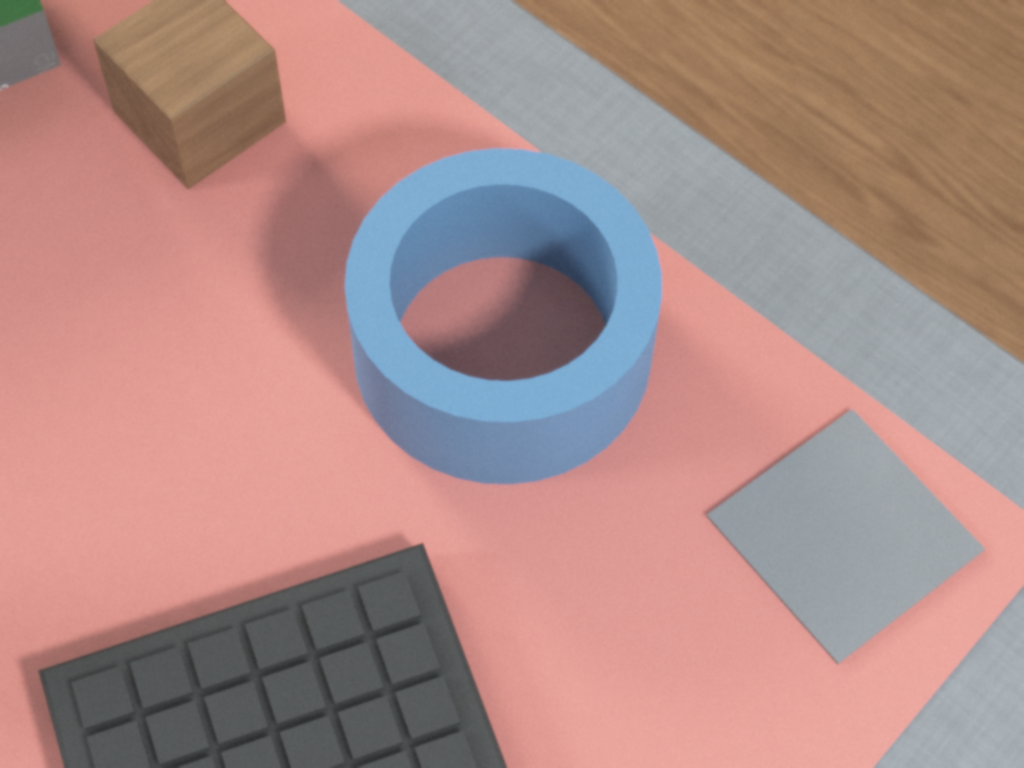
Relative to the camera, the point at (559, 40) sits at a depth of 30.1 inches.
The camera depth at the cube near (192, 83) is 27.4 inches.
From where the picture was taken, the tile near (845, 535) is about 26.2 inches away.
From the lens, the point at (872, 610) is about 25.7 inches away.
The range from the camera to the point at (652, 269) is 26.0 inches.
The vector from the tile near (845, 535) to the cube near (192, 83) has a length of 10.9 inches.
Looking through the camera, the point at (715, 367) is about 27.5 inches away.
